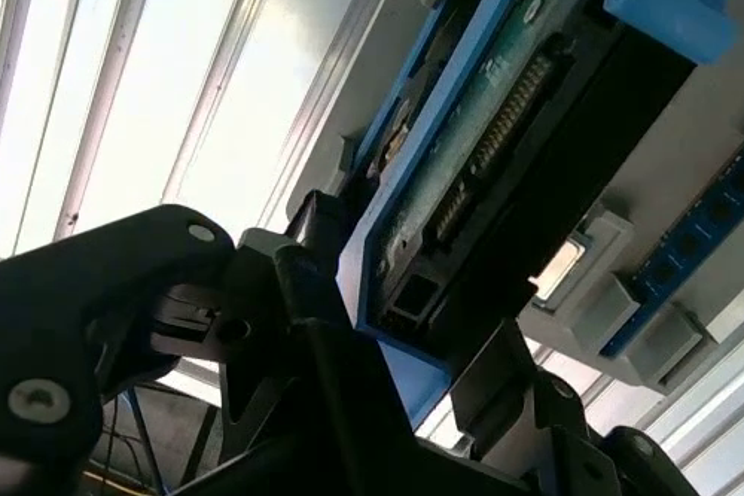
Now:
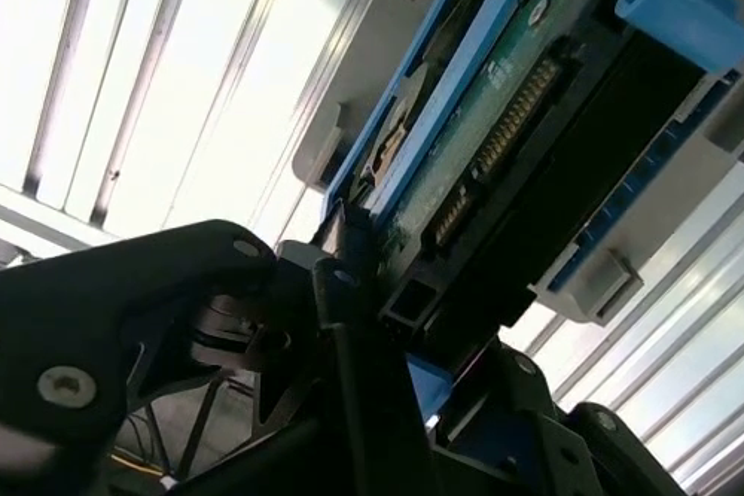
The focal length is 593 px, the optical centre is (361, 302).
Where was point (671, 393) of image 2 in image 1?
[736, 460]
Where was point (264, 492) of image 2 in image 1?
on the gripper
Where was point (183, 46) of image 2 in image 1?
[149, 64]
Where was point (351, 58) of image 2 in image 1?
[355, 81]
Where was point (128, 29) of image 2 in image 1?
[79, 43]
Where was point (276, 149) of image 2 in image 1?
[266, 187]
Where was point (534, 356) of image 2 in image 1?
hidden
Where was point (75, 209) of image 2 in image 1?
hidden
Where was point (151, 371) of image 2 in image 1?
on the gripper
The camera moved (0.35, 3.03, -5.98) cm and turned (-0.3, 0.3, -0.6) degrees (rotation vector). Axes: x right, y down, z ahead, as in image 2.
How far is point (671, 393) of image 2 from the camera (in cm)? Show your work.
In image 1: (736, 460)
Lens distortion: small
Corrected for the turn = (736, 460) rotated by (0.3, -0.3, 0.6) degrees = (730, 460)
Parallax in y = 460 - 393 = 67 px
Pixels from centre = 460 - 302 = 158 px
Depth = (focal length * move down - pixels from centre * move ahead) / parallax = (593 * 3.03 - 158 * (-5.98)) / 67 = (1796.79 - (-944.84)) / 67 = 2741.63 / 67 = 40.9 cm
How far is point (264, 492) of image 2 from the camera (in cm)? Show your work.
In image 1: it moves with the camera, so can't triangulate
Depth ~ 7.2 cm
